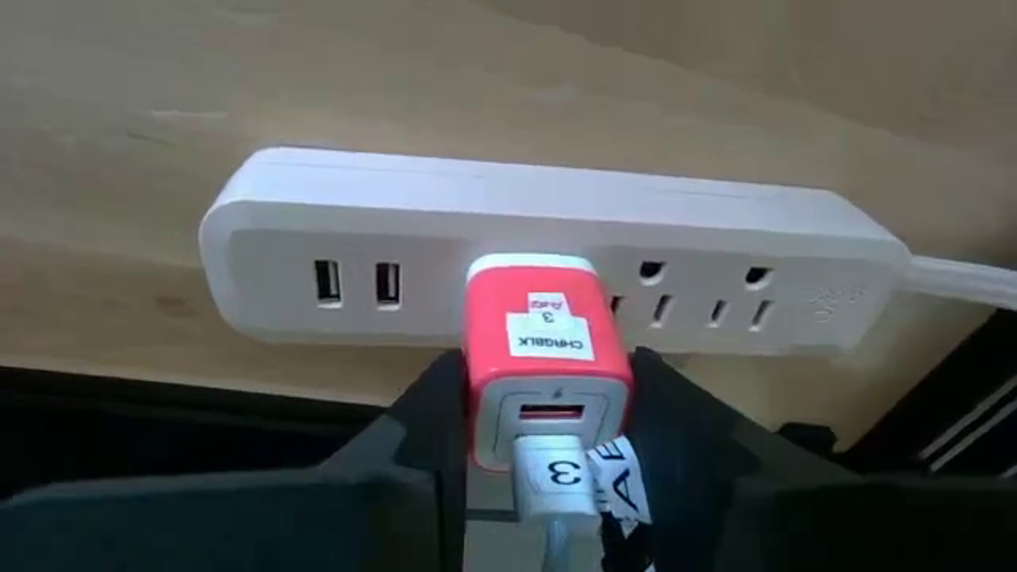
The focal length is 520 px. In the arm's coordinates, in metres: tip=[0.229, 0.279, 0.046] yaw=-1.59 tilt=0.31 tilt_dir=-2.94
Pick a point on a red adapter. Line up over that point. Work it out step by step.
Red adapter: at (542, 364)
Going straight down, the gripper lands at: (559, 375)
Gap right in the picture ≈ -0.005 m
Gap up in the picture ≈ 0.017 m
Picture right, in the arm's axes = (cos(yaw), sin(yaw)) = (cos(-1.59), sin(-1.59)) = (-0.019, -1.000)
Picture up, in the arm's axes = (-sin(yaw), cos(yaw)) = (1.000, -0.019)
Move = gap right × picture right + gap up × picture up = -0.005 × (-0.019, -1.000) + 0.017 × (1.000, -0.019) = (0.017, 0.005) m
Goal = tip + move = (0.229, 0.279) + (0.017, 0.005) = (0.246, 0.284) m
Length of the move = √(0.017² + 0.005²) = 0.018 m
Lined up before moving (within 0.02 m)? 0.018 < 0.02, so yes
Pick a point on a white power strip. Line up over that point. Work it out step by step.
White power strip: at (318, 239)
Going straight down, the gripper lands at: (559, 375)
Gap right in the picture ≈ -0.047 m
Gap up in the picture ≈ 0.025 m
Picture right, in the arm's axes = (cos(yaw), sin(yaw)) = (cos(-1.59), sin(-1.59)) = (-0.019, -1.000)
Picture up, in the arm's axes = (-sin(yaw), cos(yaw)) = (1.000, -0.019)
Move = gap right × picture right + gap up × picture up = -0.047 × (-0.019, -1.000) + 0.025 × (1.000, -0.019) = (0.026, 0.047) m
Goal = tip + move = (0.229, 0.279) + (0.026, 0.047) = (0.255, 0.326) m
Length of the move = √(0.026² + 0.047²) = 0.054 m
Lined up before moving (within 0.02 m)? 0.054 ≥ 0.02, so no
